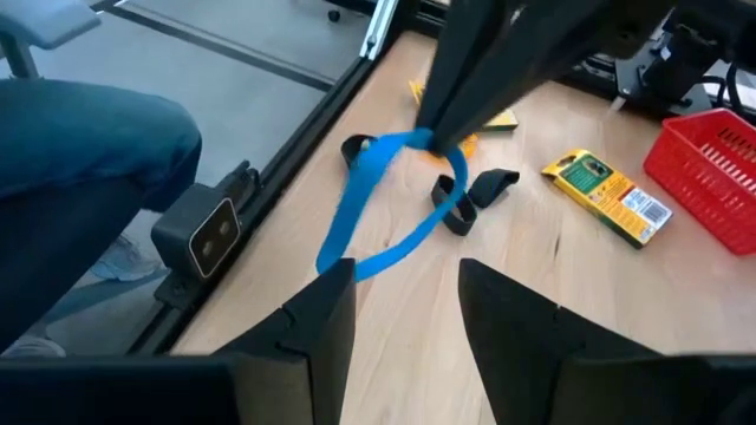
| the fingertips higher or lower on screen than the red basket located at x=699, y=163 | lower |
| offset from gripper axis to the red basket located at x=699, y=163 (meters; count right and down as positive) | [+0.303, +0.031] |
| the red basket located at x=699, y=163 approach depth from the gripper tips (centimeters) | 26.6 |
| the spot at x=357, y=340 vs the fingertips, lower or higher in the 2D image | lower |
